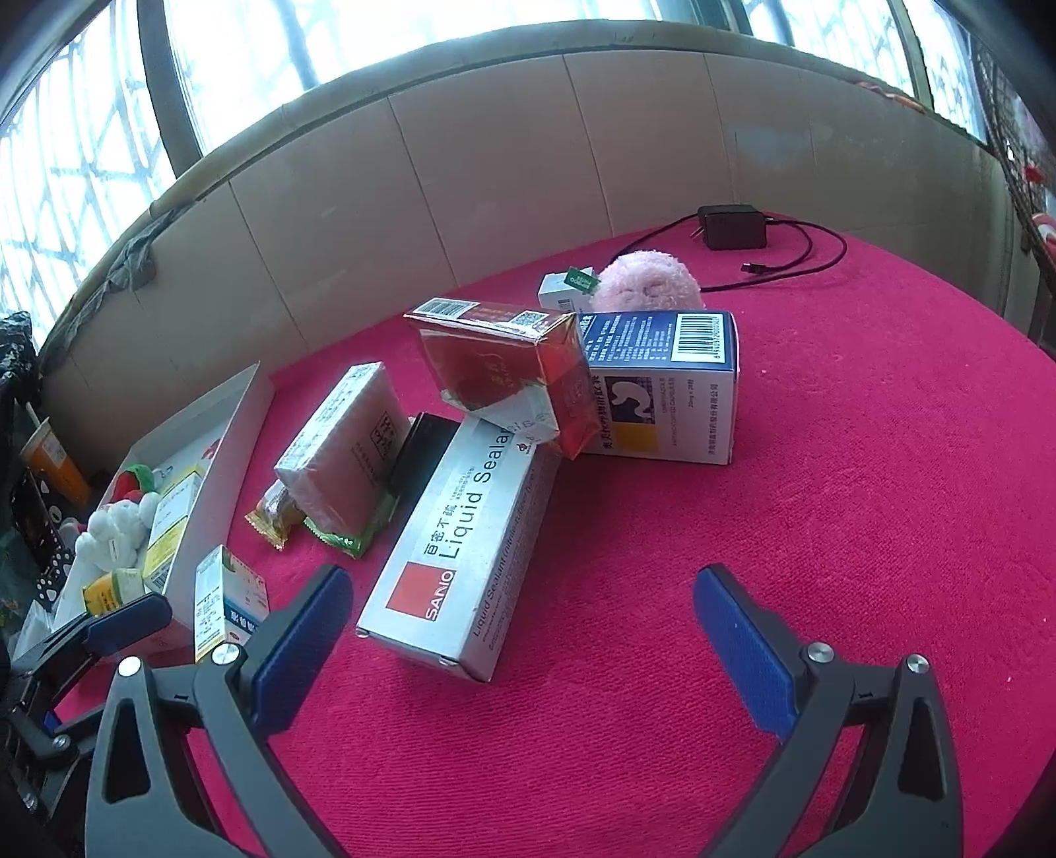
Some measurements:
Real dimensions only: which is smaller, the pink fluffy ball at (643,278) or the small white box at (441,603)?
The pink fluffy ball
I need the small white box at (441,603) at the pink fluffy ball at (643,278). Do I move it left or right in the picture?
Right
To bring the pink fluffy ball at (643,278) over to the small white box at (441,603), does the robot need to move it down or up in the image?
Down
